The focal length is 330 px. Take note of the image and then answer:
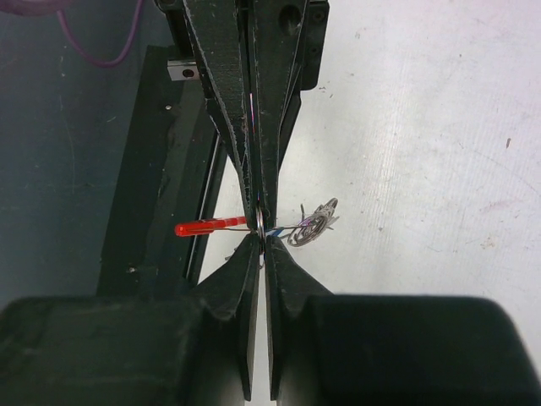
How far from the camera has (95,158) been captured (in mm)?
506

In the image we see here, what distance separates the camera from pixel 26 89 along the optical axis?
53.4 centimetres

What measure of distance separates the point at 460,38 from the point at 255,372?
51.2 centimetres

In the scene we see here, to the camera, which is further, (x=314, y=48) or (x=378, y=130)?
(x=378, y=130)

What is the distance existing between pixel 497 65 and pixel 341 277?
12.96 inches

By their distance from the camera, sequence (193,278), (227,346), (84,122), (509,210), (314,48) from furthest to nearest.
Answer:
(84,122), (193,278), (509,210), (314,48), (227,346)

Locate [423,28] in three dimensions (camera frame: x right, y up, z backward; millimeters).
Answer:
(200, 225, -427)

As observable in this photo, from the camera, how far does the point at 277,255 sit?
117 millimetres

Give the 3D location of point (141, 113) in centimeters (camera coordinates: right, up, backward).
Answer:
(-18.9, 13.1, -49.3)

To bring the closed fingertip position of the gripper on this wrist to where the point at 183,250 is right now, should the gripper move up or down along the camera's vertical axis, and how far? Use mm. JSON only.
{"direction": "down", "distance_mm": 51}

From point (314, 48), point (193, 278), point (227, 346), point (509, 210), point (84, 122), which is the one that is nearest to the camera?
point (227, 346)

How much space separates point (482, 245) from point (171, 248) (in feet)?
1.345

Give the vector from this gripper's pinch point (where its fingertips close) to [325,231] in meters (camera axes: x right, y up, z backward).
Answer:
(0.078, -0.020, -0.291)

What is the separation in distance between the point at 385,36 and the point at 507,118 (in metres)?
0.184

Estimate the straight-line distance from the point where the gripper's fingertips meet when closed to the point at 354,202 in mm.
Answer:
308

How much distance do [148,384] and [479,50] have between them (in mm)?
516

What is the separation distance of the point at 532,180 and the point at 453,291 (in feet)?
0.538

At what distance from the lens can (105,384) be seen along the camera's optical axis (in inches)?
1.12

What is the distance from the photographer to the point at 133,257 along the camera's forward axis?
0.488 metres

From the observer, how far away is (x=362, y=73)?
439 millimetres

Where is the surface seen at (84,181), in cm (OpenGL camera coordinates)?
(-28.3, 3.1, -50.8)

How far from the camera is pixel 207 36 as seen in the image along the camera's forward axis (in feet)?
0.389

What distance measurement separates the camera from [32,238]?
523mm

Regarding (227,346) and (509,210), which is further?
(509,210)

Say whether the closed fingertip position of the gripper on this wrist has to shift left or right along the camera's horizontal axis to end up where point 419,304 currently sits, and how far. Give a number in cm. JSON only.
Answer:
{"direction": "right", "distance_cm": 1.8}

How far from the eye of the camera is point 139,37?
0.500 metres
